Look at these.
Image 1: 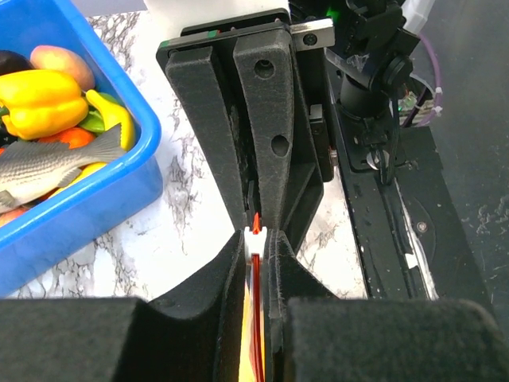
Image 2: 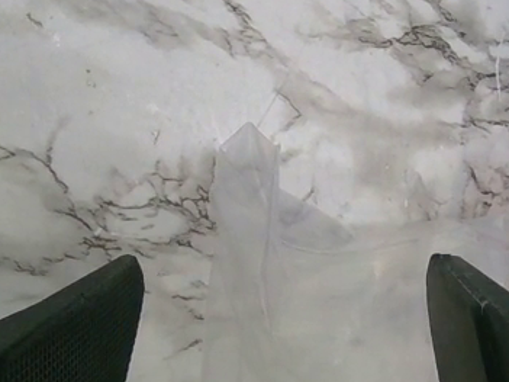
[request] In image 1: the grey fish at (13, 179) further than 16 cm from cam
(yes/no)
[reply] yes
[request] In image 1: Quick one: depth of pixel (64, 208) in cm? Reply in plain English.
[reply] I'd say 30.3 cm.
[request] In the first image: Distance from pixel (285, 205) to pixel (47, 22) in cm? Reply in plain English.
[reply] roughly 44.9 cm
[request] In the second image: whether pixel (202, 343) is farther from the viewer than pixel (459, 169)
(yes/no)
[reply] no
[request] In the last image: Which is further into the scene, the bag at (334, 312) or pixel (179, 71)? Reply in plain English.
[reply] The bag at (334, 312), I'd say.
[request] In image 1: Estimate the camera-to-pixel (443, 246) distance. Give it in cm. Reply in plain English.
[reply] Looks like 37.5 cm.
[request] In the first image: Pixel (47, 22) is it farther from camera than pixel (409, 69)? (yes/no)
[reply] yes
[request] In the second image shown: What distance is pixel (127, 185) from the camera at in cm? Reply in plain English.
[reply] It's roughly 25.0 cm from the lens.
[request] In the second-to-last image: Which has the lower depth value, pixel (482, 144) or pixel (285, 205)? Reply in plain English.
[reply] The closer one is pixel (285, 205).
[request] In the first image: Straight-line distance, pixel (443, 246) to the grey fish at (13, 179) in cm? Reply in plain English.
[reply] I get 45.9 cm.
